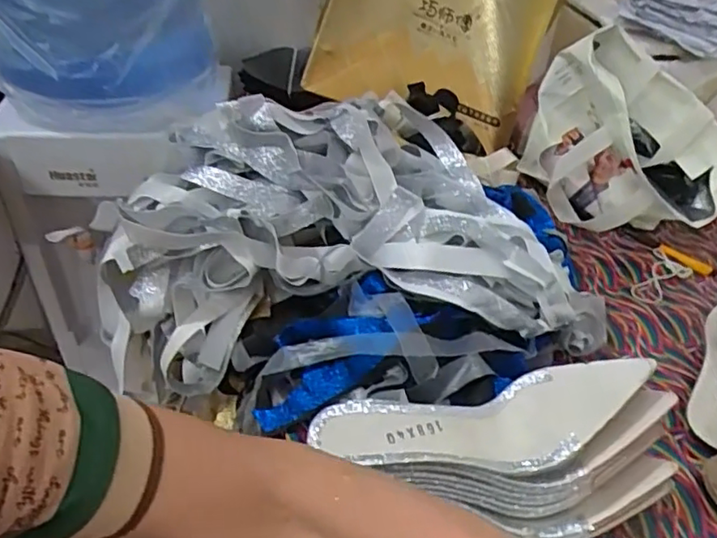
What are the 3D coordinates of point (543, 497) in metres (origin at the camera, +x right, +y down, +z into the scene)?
(0.137, 0.170, 0.447)

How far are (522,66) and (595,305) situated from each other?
0.416 meters

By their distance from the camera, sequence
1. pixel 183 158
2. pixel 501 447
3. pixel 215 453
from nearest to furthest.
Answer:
pixel 215 453
pixel 501 447
pixel 183 158

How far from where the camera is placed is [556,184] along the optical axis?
0.828 meters

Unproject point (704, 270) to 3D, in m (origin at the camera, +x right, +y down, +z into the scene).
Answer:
(0.442, 0.002, 0.763)

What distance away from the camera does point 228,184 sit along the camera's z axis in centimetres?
63.2

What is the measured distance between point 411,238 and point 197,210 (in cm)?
21.9

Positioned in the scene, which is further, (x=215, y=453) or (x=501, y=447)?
(x=501, y=447)

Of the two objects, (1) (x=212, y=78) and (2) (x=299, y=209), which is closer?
(2) (x=299, y=209)

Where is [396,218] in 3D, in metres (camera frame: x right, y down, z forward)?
(0.037, -0.049, 0.587)

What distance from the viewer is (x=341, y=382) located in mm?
546

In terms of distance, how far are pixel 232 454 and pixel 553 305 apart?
349mm

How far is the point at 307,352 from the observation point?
1.810 ft

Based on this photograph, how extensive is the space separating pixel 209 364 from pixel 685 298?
563 mm

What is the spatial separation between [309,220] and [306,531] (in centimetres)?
37.0

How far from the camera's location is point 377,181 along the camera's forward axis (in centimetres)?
58.6

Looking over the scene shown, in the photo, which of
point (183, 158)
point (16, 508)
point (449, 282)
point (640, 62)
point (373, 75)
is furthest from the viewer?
point (373, 75)

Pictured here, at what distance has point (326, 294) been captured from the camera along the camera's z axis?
616mm

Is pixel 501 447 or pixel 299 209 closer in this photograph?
pixel 501 447

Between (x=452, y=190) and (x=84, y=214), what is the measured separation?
0.503 m

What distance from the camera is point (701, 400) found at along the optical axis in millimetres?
569

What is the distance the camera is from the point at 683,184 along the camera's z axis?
0.830m

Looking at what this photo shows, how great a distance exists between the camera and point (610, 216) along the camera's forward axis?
77.2 cm
